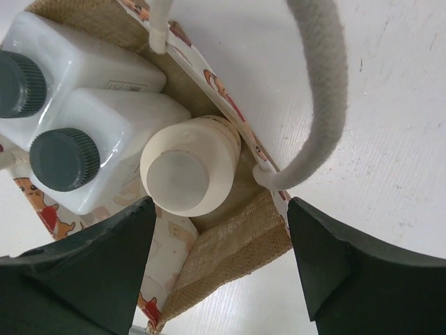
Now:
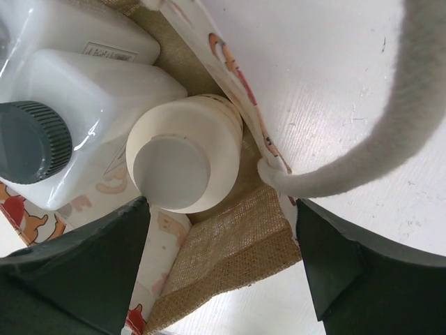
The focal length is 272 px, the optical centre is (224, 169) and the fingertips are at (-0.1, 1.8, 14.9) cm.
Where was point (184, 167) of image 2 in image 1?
[186, 175]
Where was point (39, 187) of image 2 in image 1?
[74, 194]
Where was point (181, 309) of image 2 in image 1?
[191, 299]
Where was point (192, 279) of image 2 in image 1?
[200, 276]
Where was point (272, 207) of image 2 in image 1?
[268, 210]
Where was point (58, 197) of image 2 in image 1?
[87, 203]
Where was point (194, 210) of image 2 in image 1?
[197, 213]
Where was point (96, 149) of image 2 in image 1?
[118, 164]
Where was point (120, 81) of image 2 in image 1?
[135, 109]
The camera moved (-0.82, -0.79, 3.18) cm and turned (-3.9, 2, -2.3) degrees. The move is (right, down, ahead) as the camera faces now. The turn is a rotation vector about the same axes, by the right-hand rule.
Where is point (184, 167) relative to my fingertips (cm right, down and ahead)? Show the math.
Match in image 1: (186, 175)
Lens distortion: small
Without the rotation = (186, 175) rotated by (3.9, -2, 2.3) degrees = (176, 155)
Shift in y = 155 − 167 = -12 px
Pixels from centre = 155 − 169 = -14 px
Depth = (focal length × move down − pixels from centre × move ahead) / shift = (272 × (-0.79) − (-14) × 3.18) / (-12) = (-214.88 − (-44.52)) / (-12) = -170.36 / (-12) = 14.2 cm
Right of the camera = (x − centre x) × depth / focal length = (184 − 224) × 14.2 / 272 = -2.1 cm
Down from the camera = (y − centre y) × depth / focal length = (167 − 169) × 14.2 / 272 = -0.1 cm
From the fingertips = (right, down, depth) − fingertips = (-2.1, -0.1, 14.2) − (-0.1, 1.8, 14.9) = (-2.0, -1.9, -0.7) cm
If I closed now, would that point be between the fingertips? maybe
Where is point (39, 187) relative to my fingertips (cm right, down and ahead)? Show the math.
Match in image 1: (74, 194)
Lens distortion: small
Without the rotation = (74, 194) rotated by (3.9, -2, 2.3) degrees = (61, 169)
Shift in x = 61 − 39 = 22 px
Pixels from centre = 61 − 224 = -163 px
Depth = (focal length × move right − pixels from centre × move ahead) / shift = (272 × (-0.82) − (-163) × 3.18) / 22 = (-223.04 − (-518.34)) / 22 = 295.3 / 22 = 13.4 cm
Right of the camera = (x − centre x) × depth / focal length = (39 − 224) × 13.4 / 272 = -9.1 cm
Down from the camera = (y − centre y) × depth / focal length = (187 − 169) × 13.4 / 272 = 0.9 cm
From the fingertips = (right, down, depth) − fingertips = (-9.1, 0.9, 13.4) − (-0.1, 1.8, 14.9) = (-9.0, -0.9, -1.5) cm
If I closed now, would that point be between the fingertips? no
